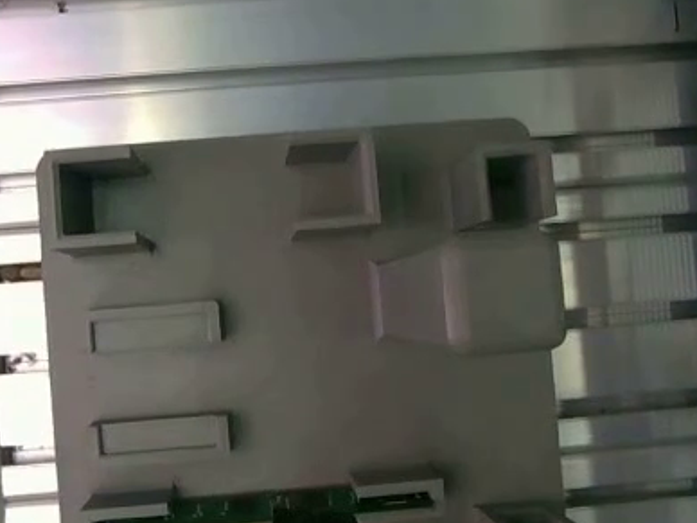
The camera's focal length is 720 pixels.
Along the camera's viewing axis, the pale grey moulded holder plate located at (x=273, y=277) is 0.306 m out.
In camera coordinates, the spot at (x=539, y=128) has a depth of 0.333 m.
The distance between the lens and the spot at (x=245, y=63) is 0.317 m.
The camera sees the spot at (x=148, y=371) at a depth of 0.296 m.
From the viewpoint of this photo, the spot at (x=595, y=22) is 0.340 m away.
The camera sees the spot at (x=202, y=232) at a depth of 0.303 m.
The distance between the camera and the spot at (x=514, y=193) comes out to 0.306 m.
